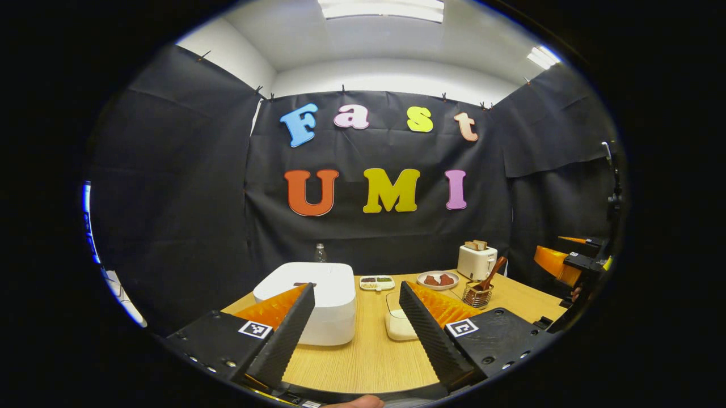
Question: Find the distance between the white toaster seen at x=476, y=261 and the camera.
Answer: 66.8 cm

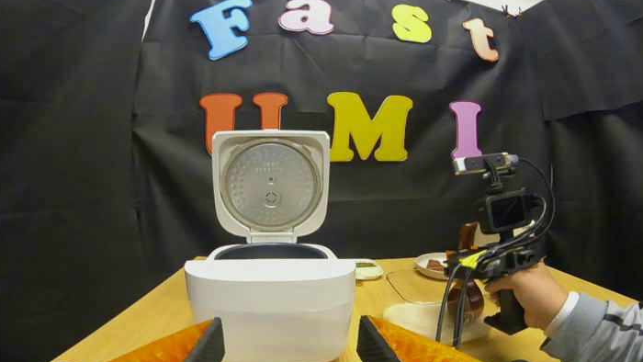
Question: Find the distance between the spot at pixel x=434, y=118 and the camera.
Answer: 117.1 cm

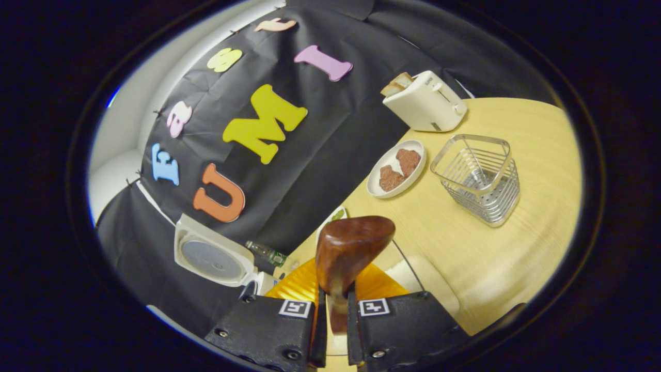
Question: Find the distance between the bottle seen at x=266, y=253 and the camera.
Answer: 53.0 cm

